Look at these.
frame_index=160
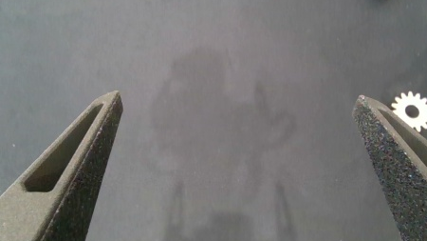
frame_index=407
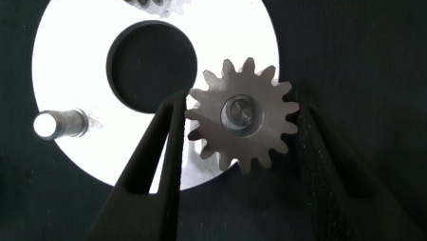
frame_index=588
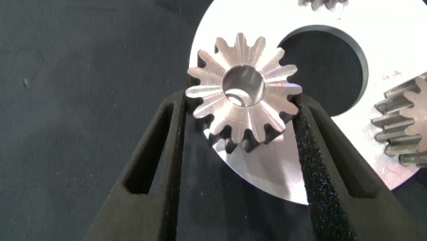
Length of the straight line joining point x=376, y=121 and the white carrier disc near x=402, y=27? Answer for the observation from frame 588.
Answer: 5.5 cm
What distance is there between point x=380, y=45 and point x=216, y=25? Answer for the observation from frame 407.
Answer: 9.0 cm
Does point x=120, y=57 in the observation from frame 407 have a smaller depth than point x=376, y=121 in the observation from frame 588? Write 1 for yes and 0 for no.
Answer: 0
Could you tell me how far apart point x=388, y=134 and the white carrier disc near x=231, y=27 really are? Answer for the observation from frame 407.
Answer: 10.4 cm
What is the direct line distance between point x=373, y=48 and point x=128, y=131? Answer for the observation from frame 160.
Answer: 29.9 cm
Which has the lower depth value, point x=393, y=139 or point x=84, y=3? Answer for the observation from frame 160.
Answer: point x=393, y=139
